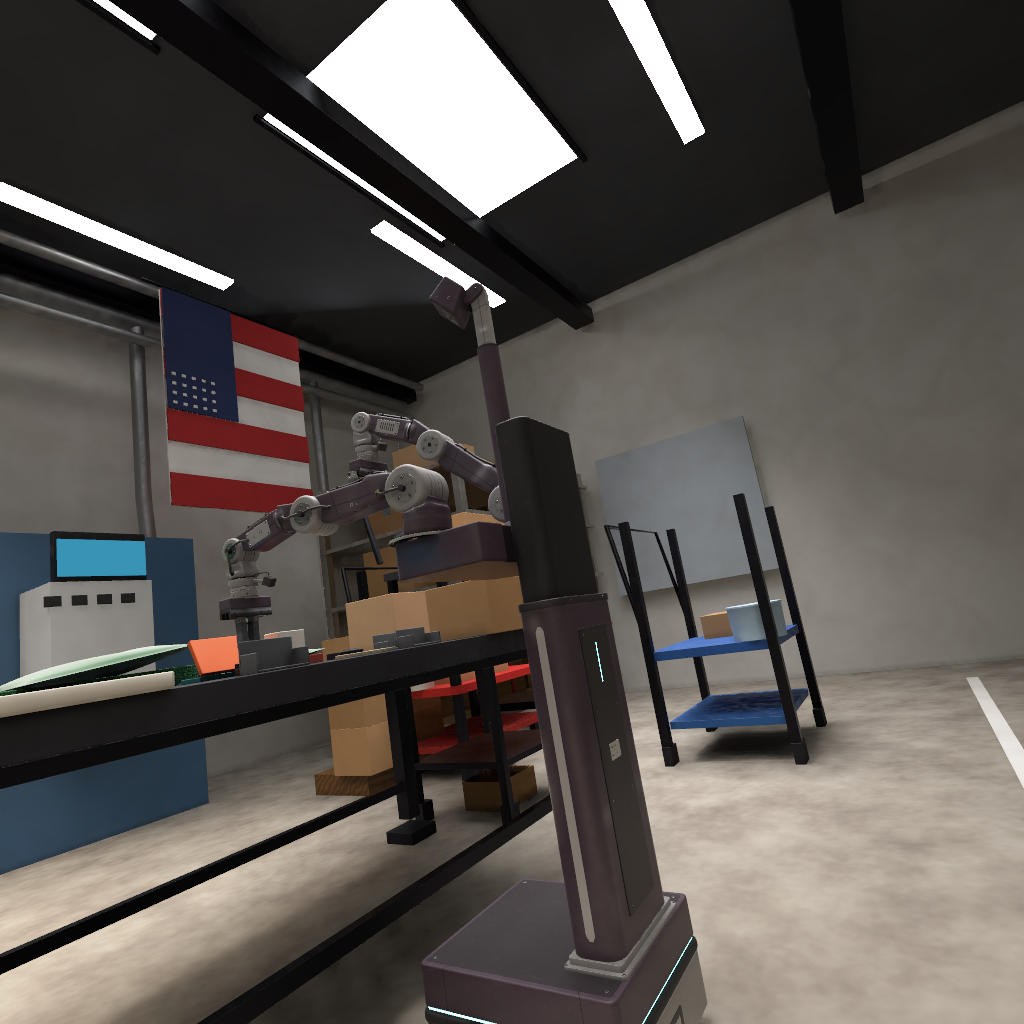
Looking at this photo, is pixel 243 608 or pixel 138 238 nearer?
pixel 243 608

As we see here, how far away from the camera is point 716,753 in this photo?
334.7cm

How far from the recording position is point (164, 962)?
1.916 m

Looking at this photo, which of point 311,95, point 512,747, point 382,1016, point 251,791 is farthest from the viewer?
point 251,791

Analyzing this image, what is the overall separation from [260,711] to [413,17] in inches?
154.82

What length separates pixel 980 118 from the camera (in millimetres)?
5005

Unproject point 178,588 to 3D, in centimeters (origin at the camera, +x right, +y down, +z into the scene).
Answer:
(-244.0, 56.0, 440.1)

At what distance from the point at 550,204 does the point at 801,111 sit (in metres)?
2.020

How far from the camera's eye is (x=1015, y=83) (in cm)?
468.7

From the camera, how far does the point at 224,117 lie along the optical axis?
388.7cm

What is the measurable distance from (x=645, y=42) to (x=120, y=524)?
5.370 meters

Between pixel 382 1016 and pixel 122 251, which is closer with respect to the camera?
pixel 382 1016

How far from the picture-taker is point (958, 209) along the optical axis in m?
5.071

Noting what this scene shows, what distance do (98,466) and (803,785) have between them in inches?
221.92

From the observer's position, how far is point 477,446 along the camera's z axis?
7.680m

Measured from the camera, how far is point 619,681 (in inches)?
51.32

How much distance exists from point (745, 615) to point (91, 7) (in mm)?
4607

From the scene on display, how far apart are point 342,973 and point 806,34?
5124 millimetres

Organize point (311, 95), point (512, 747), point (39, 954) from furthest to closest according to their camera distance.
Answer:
point (311, 95) → point (512, 747) → point (39, 954)

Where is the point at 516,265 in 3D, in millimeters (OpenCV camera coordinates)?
(41, -2245, 5477)

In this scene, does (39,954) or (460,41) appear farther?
(460,41)

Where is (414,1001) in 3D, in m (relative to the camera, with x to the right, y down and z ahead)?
(-0.241, 1.212, 1.489)

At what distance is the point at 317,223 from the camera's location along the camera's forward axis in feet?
16.300
